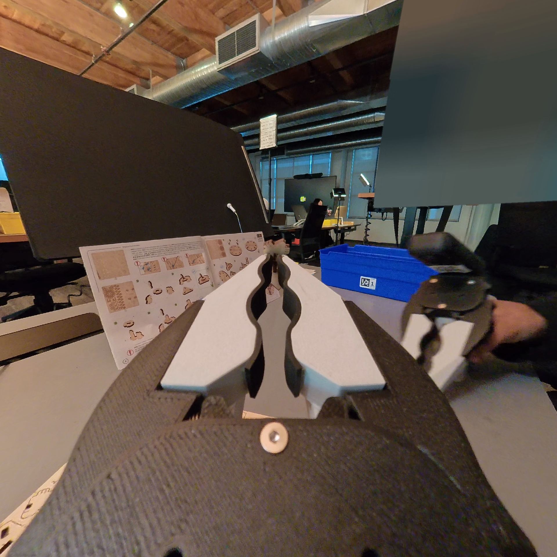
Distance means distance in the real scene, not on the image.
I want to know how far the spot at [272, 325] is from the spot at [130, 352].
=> approx. 0.226 m
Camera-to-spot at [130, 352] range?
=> approx. 0.319 m
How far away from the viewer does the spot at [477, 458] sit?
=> approx. 0.206 m
